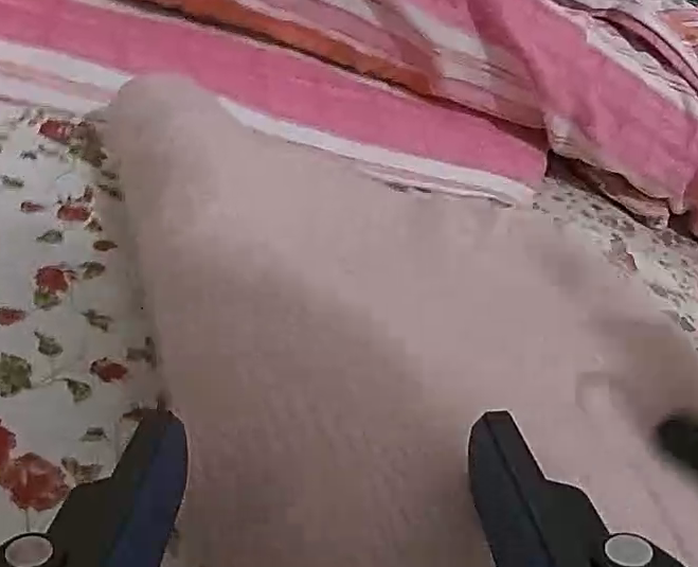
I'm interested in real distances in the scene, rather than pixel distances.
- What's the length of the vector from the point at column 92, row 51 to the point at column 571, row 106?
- It comes to 12.9 inches.
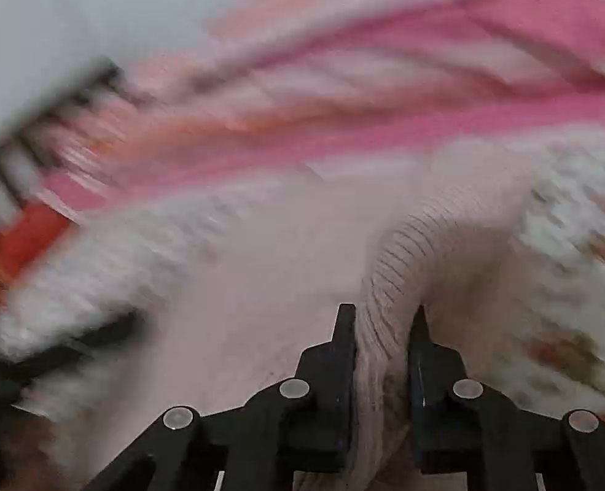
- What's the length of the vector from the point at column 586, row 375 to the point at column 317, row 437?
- It comes to 4.8 inches.
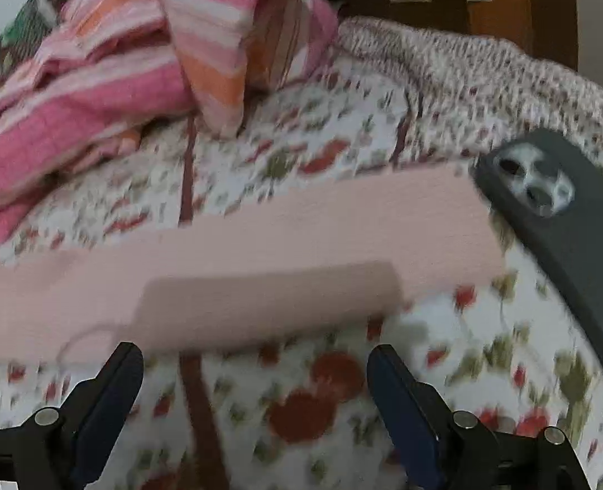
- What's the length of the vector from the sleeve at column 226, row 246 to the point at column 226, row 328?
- It comes to 2.2 inches.
